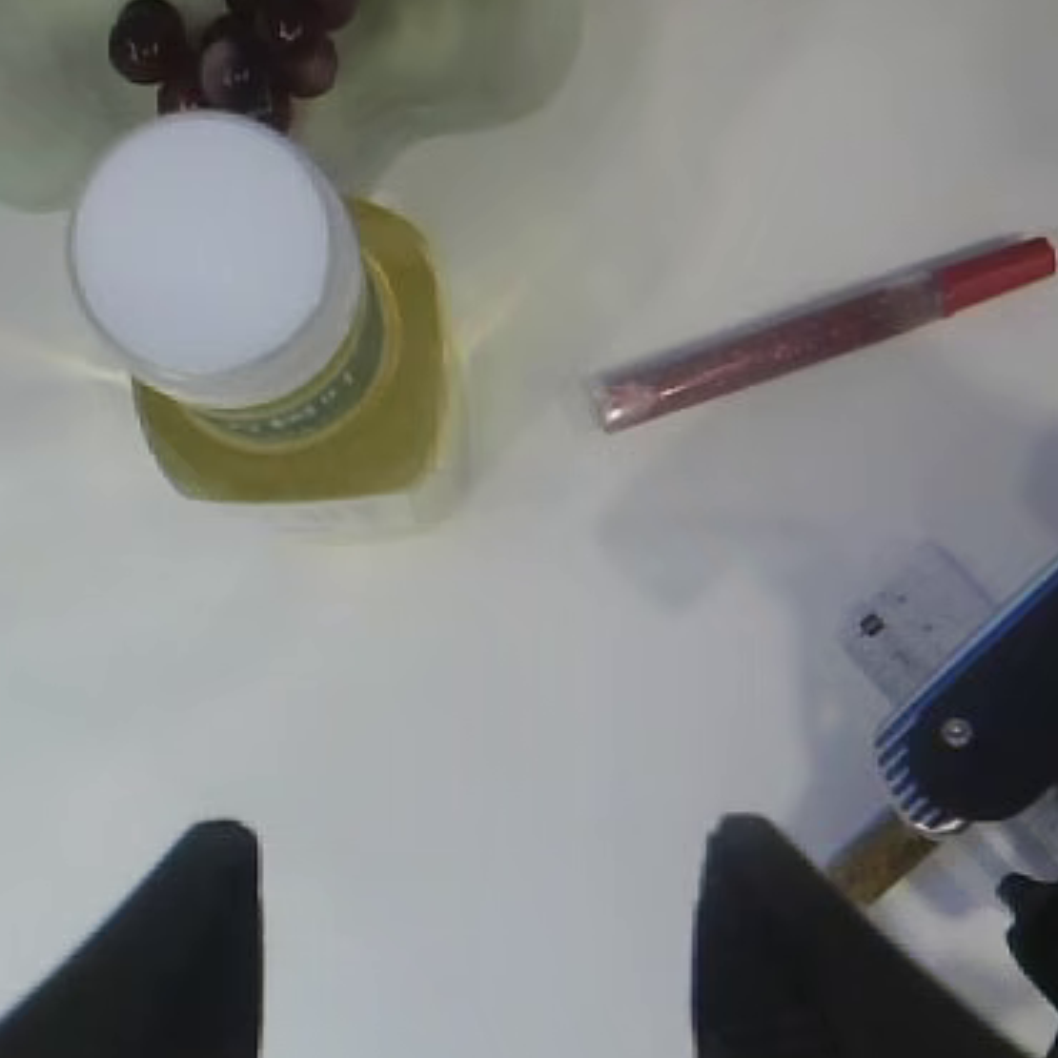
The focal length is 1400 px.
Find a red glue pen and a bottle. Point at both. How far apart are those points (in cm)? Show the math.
Red glue pen: at (824, 335), depth ~ 39.0 cm
Bottle: at (255, 335), depth ~ 19.8 cm
Difference across the image ~ 13.3 cm
Depth difference = 39.0 - 19.8 = 19.2 cm
Straight-line distance = sqrt(difference across the image**2 + depth difference**2) = sqrt(13.3**2 + 19.2**2) = 23.4 cm
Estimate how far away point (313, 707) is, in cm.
39.7
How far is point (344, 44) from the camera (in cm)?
40.3
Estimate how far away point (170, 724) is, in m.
0.40
